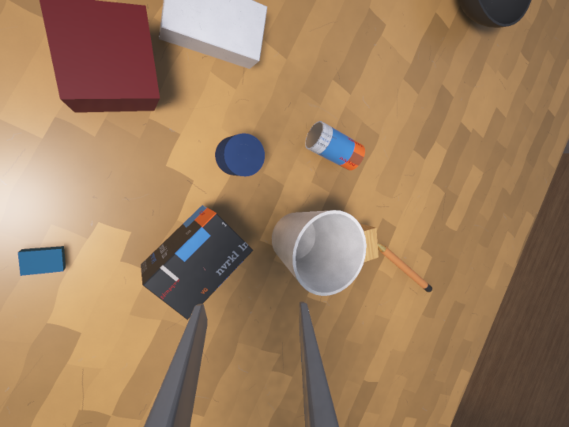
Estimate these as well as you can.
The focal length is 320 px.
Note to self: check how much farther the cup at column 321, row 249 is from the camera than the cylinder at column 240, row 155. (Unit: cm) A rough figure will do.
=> About 7 centimetres
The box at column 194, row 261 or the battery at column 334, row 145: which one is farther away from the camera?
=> The battery
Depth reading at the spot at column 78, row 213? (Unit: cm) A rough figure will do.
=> About 28 centimetres
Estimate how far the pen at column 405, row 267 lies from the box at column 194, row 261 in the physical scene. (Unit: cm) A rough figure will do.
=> About 30 centimetres
